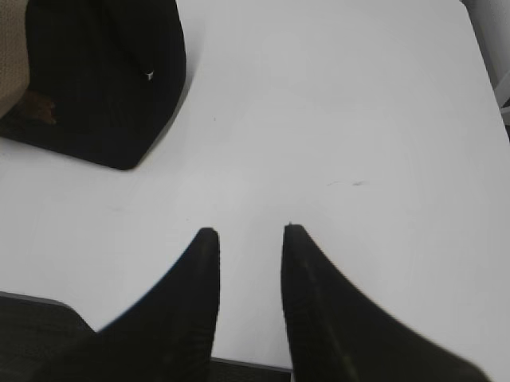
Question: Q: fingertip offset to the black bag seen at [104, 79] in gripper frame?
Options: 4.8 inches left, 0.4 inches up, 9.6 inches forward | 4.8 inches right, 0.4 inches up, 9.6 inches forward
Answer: 4.8 inches left, 0.4 inches up, 9.6 inches forward

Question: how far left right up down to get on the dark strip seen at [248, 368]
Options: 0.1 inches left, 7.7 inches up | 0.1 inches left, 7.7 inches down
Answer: 0.1 inches left, 7.7 inches down

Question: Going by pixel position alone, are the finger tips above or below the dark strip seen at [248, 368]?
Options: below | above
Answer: above

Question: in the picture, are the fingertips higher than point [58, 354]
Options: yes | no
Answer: yes

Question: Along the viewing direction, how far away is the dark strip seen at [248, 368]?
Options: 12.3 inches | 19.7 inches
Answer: 12.3 inches

